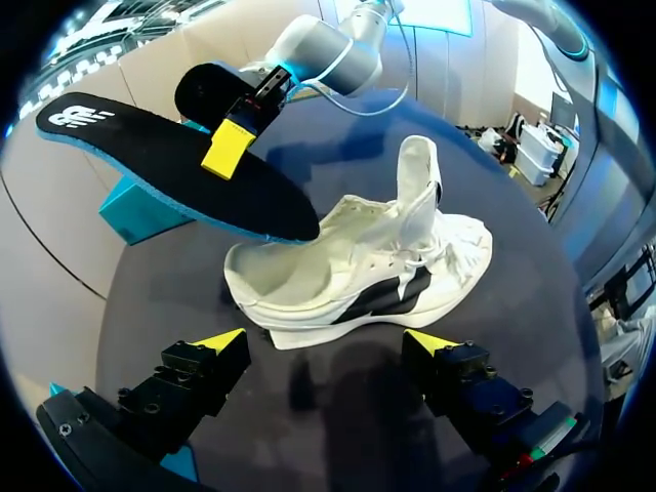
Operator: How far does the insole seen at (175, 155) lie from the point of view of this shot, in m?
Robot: approximately 0.093 metres
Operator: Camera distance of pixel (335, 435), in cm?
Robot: approximately 15.9 centimetres
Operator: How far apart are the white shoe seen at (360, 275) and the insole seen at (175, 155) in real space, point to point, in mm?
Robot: approximately 142 millimetres
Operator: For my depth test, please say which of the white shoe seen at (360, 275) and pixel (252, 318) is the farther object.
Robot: pixel (252, 318)
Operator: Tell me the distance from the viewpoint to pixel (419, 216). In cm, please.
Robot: approximately 11.7 centimetres
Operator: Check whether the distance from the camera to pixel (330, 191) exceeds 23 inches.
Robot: no
